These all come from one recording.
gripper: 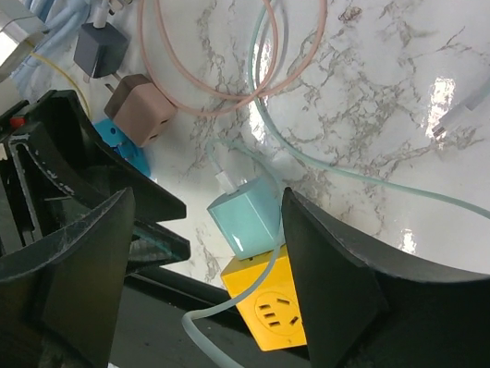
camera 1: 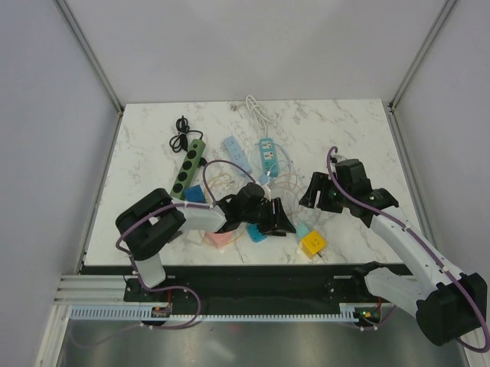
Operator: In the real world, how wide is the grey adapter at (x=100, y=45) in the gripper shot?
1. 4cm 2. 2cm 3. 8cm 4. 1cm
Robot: 1
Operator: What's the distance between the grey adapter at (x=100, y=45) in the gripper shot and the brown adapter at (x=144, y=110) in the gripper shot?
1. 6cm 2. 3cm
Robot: 1
